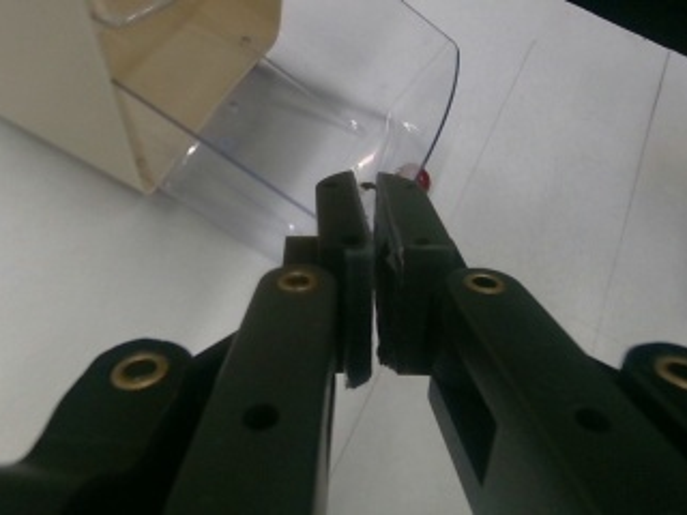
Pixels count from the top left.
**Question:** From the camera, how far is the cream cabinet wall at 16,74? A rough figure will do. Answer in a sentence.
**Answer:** The cream cabinet wall at 16,74 sits 165 millimetres from the camera.

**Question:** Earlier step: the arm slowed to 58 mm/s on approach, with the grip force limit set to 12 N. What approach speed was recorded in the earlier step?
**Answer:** 58 mm/s

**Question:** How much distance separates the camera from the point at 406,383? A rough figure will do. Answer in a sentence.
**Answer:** The point at 406,383 is at a depth of 208 millimetres.

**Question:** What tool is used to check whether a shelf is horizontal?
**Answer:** A spirit level

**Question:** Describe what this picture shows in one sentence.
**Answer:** Two dark gripper jaws, nearly closed, reach toward a clear plastic drawer pulled out of a cream cabinet on a pale surface.

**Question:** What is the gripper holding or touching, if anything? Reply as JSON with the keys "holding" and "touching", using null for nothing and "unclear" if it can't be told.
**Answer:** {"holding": null, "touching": "unclear"}

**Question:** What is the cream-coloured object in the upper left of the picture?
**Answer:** It is part of a small cabinet.

